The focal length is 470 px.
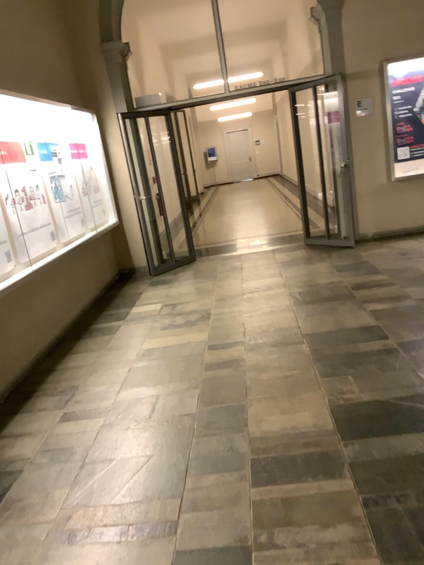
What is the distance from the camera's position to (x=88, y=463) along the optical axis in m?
2.50

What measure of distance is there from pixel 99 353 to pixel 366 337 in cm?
216

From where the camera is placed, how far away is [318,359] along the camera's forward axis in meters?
3.22

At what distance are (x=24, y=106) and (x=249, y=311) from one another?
2789 millimetres

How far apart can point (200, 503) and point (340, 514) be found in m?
0.59

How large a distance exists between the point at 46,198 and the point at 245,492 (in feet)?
11.2

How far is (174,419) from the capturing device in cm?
279

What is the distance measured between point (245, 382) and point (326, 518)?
4.14ft

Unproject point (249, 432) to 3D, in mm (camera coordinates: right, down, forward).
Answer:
(207, 839, 2537)

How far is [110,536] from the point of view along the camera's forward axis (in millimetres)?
1973

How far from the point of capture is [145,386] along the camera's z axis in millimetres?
3266

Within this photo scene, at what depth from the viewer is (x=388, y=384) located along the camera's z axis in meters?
2.76

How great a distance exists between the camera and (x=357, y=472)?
210 centimetres

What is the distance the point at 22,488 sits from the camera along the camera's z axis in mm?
2391

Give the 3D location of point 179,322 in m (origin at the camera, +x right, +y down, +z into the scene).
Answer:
(-0.30, 0.43, 4.39)

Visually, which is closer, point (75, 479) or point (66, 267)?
point (75, 479)

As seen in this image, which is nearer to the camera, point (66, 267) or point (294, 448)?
point (294, 448)

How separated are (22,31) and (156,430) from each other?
3.88m

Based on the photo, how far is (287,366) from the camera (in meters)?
3.21

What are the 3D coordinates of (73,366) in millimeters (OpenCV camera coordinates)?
(-1111, 725, 3805)

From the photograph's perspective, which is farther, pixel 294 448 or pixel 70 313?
pixel 70 313
